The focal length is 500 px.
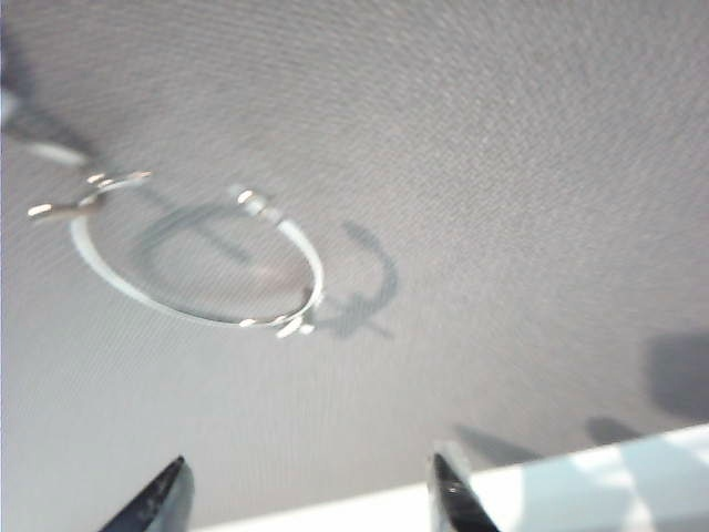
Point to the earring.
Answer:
(197, 266)

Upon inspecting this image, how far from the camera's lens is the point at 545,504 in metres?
0.229

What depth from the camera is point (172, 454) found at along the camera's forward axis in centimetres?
22.2

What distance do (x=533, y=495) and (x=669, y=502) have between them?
0.183 ft

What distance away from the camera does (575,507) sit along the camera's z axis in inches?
8.71

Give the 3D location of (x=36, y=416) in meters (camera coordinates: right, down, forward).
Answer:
(-0.125, 0.058, 0.194)

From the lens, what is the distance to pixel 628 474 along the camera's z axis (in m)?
0.216

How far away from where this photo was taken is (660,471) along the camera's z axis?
210 millimetres

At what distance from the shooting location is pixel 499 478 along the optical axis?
0.810 feet

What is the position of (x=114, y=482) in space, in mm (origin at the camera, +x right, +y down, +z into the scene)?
(-119, 105, 244)

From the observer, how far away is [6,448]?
214mm

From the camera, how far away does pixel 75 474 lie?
0.774ft
